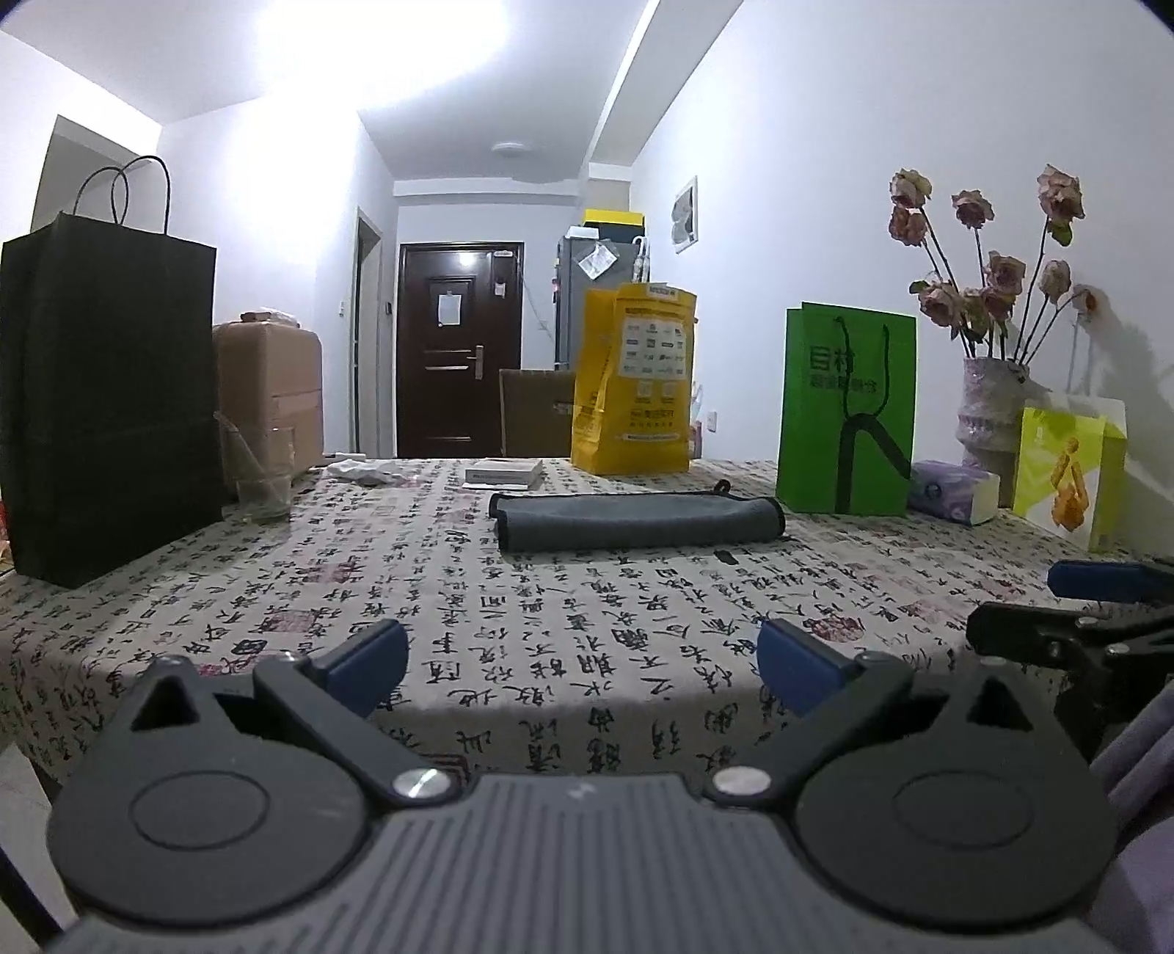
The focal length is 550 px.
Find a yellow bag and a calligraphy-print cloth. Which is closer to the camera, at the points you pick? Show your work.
Yellow bag: pixel (633, 379), depth ≈ 82.9 cm
Calligraphy-print cloth: pixel (552, 660), depth ≈ 30.3 cm
Comparison: 30.3 < 82.9
Closer to the camera: calligraphy-print cloth
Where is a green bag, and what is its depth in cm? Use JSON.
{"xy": [850, 385], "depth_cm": 62.7}
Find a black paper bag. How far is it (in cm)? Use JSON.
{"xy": [144, 398], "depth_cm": 39.8}
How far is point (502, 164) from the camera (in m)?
3.976
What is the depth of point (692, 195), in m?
2.373
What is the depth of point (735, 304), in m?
2.013
